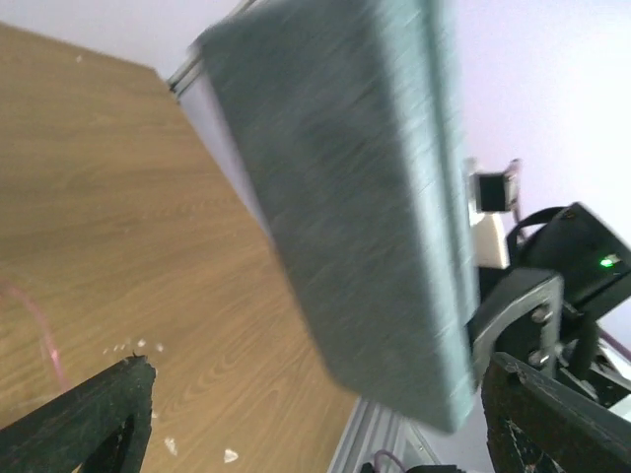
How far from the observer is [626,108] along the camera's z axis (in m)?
0.549

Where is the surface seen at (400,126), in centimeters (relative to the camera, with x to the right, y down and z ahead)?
(2.1, -2.8, 9.3)

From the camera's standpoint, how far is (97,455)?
0.266 ft

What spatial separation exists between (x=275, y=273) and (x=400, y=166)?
581mm

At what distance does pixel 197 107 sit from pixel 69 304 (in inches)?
21.38

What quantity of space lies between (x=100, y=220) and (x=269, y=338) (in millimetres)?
273

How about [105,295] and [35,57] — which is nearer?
[105,295]

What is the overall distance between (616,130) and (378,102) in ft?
2.114

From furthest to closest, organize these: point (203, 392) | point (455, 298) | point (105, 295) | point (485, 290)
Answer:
point (203, 392), point (105, 295), point (485, 290), point (455, 298)

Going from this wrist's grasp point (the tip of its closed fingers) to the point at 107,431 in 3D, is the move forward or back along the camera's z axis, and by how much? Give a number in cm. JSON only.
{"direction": "back", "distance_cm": 1.8}

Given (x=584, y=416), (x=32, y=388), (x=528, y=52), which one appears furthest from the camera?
(x=528, y=52)

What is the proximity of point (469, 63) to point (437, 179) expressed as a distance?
604 mm

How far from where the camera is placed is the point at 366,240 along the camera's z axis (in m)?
0.120

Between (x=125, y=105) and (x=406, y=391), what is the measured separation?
59.8cm

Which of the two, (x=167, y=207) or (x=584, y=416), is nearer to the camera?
(x=584, y=416)

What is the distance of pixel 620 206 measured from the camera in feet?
1.883

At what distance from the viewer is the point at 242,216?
0.683 m

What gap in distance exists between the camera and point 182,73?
764 mm

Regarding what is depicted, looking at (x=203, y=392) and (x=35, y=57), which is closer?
(x=203, y=392)

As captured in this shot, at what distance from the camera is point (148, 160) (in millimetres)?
557

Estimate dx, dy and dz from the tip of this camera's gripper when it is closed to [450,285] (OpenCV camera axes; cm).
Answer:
(4.3, -2.0, 2.9)

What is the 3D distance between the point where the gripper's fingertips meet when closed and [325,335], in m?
0.070

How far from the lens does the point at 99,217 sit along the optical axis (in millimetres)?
431

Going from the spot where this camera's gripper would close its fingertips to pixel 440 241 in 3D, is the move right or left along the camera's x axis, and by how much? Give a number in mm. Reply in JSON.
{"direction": "right", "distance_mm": 37}

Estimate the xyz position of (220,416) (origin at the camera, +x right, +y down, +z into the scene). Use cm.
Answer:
(-10.2, 19.1, 41.7)

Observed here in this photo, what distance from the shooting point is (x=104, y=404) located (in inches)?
2.97

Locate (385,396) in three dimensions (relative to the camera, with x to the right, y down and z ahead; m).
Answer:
(0.031, 0.066, 0.164)
